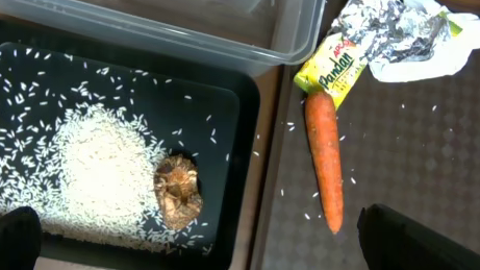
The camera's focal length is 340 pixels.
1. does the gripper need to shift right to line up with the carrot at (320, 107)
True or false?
True
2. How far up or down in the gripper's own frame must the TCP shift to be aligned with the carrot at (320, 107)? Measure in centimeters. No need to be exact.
The TCP, moving up or down in the end effector's frame to center on the carrot at (320, 107), needs to go 7 cm down.
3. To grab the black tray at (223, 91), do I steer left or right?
Right, judging by the image.
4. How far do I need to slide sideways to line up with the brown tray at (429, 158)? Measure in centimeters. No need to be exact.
Should be 24 cm to the right.
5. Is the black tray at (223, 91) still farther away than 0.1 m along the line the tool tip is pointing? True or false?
True
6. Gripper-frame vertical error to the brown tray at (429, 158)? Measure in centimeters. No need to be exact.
In the end effector's frame, the vertical correction needed to align with the brown tray at (429, 158) is 13 cm down.
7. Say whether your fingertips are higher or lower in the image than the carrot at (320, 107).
In the image, the fingertips appear lower than the carrot at (320, 107).
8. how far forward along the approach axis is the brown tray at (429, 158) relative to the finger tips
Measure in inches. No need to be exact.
About 9 in.
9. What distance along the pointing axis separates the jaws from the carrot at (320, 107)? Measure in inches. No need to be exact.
Roughly 9 in.
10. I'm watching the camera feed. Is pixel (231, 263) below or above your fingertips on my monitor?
In the photo, pixel (231, 263) is below the fingertips.
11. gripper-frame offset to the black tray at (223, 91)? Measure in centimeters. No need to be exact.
You'd move 2 cm to the right, 7 cm down and 24 cm forward.
